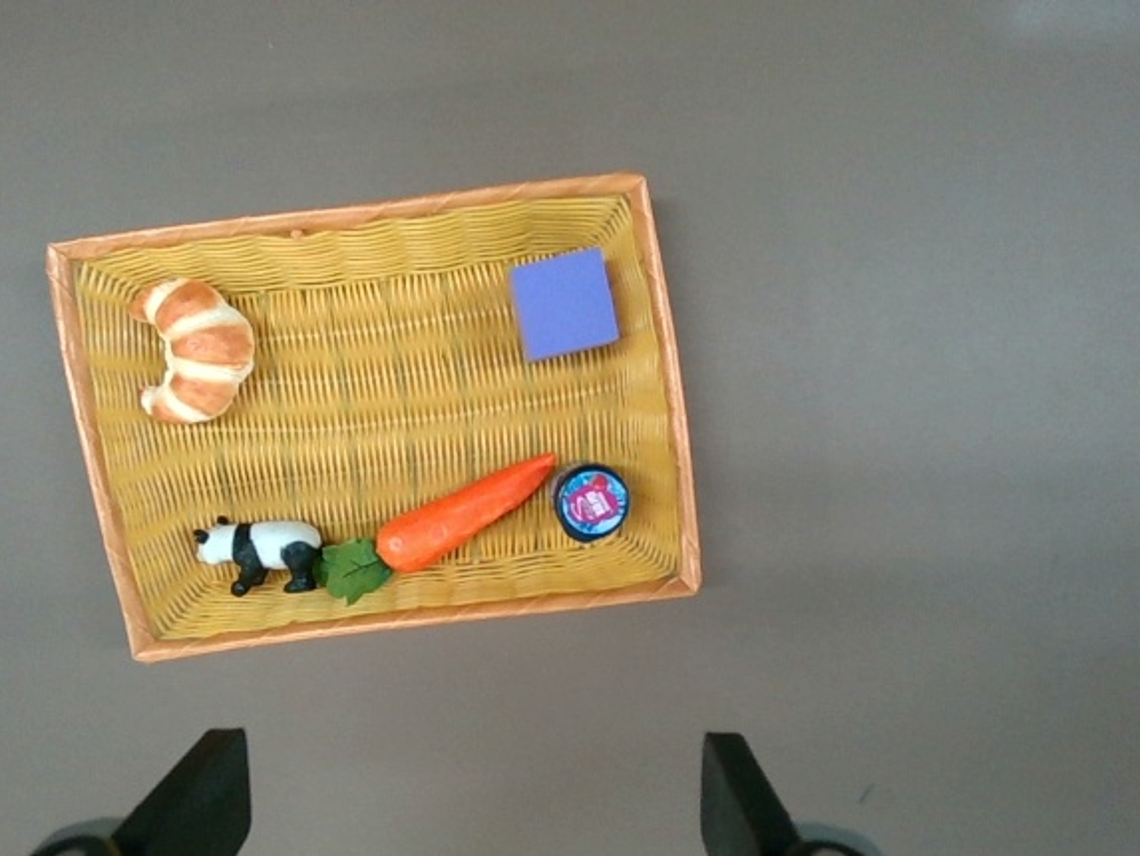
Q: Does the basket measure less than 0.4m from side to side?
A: Yes
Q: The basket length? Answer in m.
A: close to 0.398m
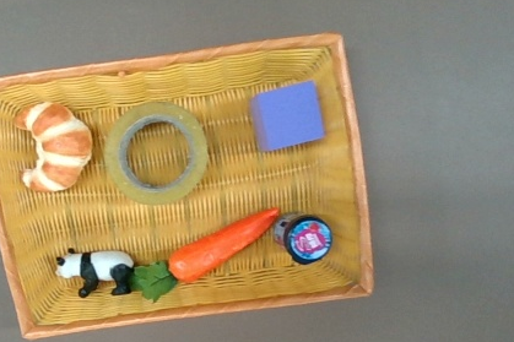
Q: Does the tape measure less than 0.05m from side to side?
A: No
